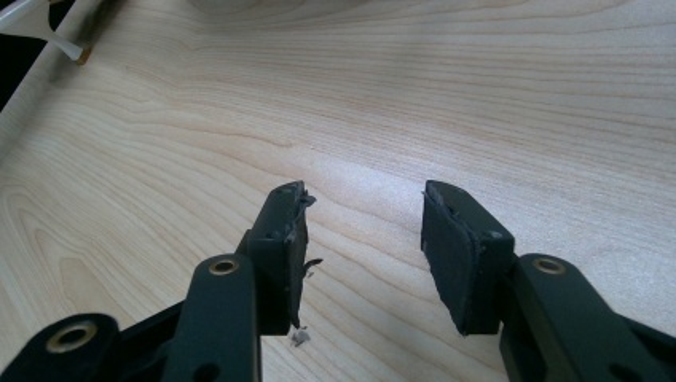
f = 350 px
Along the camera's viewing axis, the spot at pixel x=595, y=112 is 116mm out.
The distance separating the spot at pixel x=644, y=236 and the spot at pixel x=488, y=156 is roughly 50mm.
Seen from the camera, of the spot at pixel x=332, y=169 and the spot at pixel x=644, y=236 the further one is the spot at pixel x=332, y=169.
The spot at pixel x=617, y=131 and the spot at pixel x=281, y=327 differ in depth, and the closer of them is the spot at pixel x=281, y=327.
